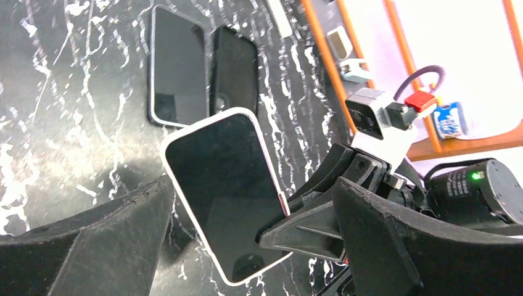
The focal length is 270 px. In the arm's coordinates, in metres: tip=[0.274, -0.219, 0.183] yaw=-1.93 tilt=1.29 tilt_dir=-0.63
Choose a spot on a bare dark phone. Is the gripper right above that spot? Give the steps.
Bare dark phone: pixel (179, 102)
Going straight down, the gripper lands at: (189, 194)
Offset right in the picture ≈ 0.023 m, ignoring height (the point only appears left of the landing spot because of the viewpoint)
Offset up in the picture ≈ 0.115 m
Picture right, in the arm's axes = (cos(yaw), sin(yaw)) = (cos(-1.93), sin(-1.93)) = (-0.352, -0.936)
Picture up, in the arm's axes = (-sin(yaw), cos(yaw)) = (0.936, -0.352)
Move = offset right × picture right + offset up × picture up = 0.023 × (-0.352, -0.936) + 0.115 × (0.936, -0.352) = (0.100, -0.062) m
New position = tip + move = (0.274, -0.219) + (0.100, -0.062) = (0.374, -0.281) m
Distance to move = √(0.100² + (-0.062)²) = 0.118 m
Lined up (within 0.02 m)? 0.118 ≥ 0.02, so no
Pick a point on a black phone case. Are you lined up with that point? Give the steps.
Black phone case: pixel (235, 71)
Going straight down, the gripper lands at: (189, 194)
Offset right in the picture ≈ 0.103 m
Offset up in the picture ≈ 0.196 m
Picture right, in the arm's axes = (cos(yaw), sin(yaw)) = (cos(-1.93), sin(-1.93)) = (-0.352, -0.936)
Picture up, in the arm's axes = (-sin(yaw), cos(yaw)) = (0.936, -0.352)
Move = offset right × picture right + offset up × picture up = 0.103 × (-0.352, -0.936) + 0.196 × (0.936, -0.352) = (0.147, -0.165) m
New position = tip + move = (0.274, -0.219) + (0.147, -0.165) = (0.421, -0.384) m
Distance to move = √(0.147² + (-0.165)²) = 0.221 m
Lined up (within 0.02 m)? 0.221 ≥ 0.02, so no
